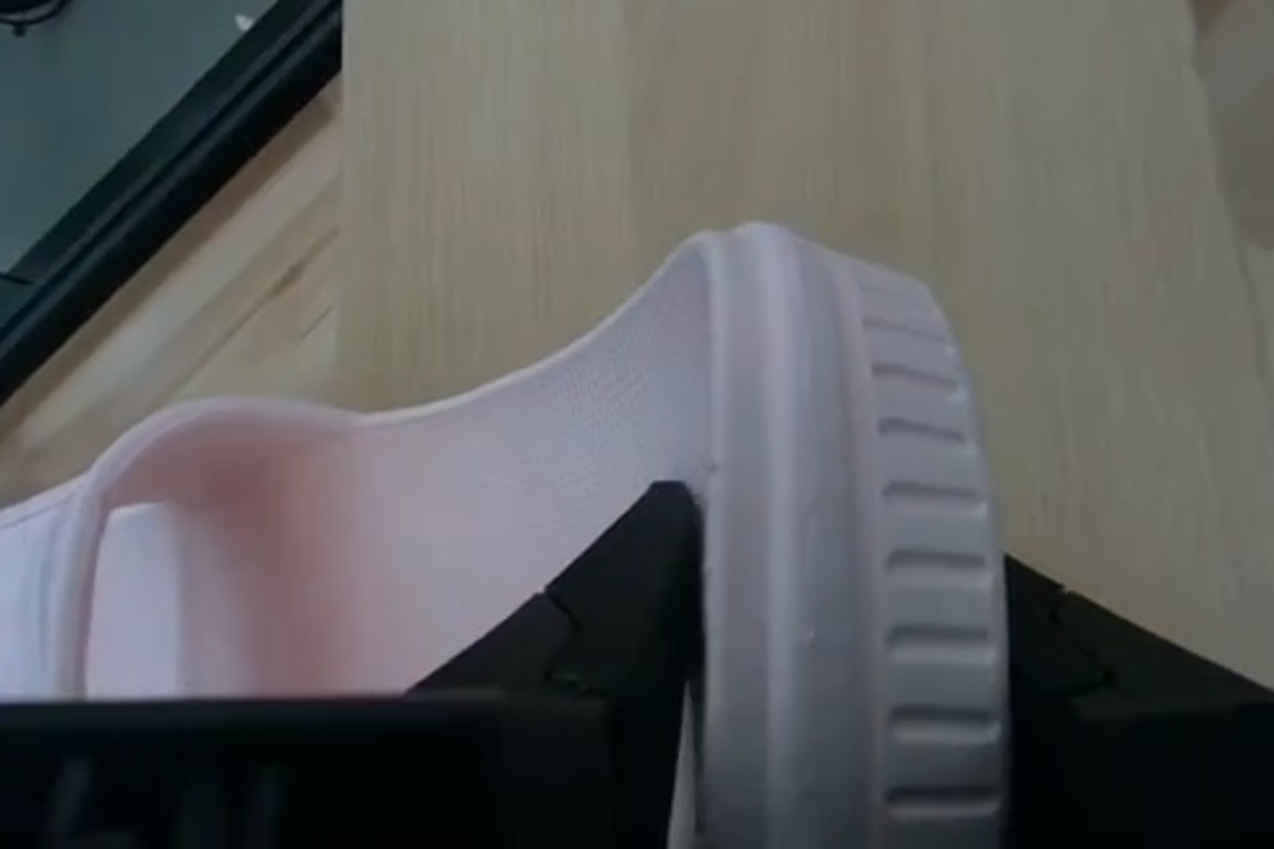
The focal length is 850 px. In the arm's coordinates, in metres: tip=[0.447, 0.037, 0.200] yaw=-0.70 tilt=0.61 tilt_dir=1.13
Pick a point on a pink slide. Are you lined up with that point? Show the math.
Pink slide: pixel (721, 560)
Where the gripper would land, going straight down: (778, 534)
Offset right in the picture ≈ -0.003 m
Offset up in the picture ≈ -0.005 m
Picture right, in the arm's axes = (cos(yaw), sin(yaw)) = (cos(-0.70), sin(-0.70)) = (0.765, -0.644)
Picture up, in the arm's axes = (-sin(yaw), cos(yaw)) = (0.644, 0.765)
Move = offset right × picture right + offset up × picture up = -0.003 × (0.765, -0.644) + (-0.005) × (0.644, 0.765) = (-0.006, -0.002) m
New position = tip + move = (0.447, 0.037) + (-0.006, -0.002) = (0.441, 0.035) m
Distance to move = √((-0.006)² + (-0.002)²) = 0.006 m
Lined up (within 0.02 m)? 0.006 < 0.02, so yes
